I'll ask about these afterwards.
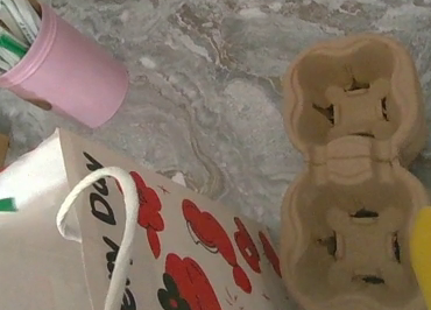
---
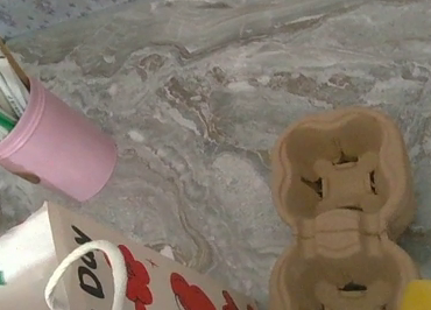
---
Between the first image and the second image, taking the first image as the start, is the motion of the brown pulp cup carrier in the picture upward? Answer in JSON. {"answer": "no"}
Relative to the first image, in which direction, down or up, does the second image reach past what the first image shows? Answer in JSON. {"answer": "up"}
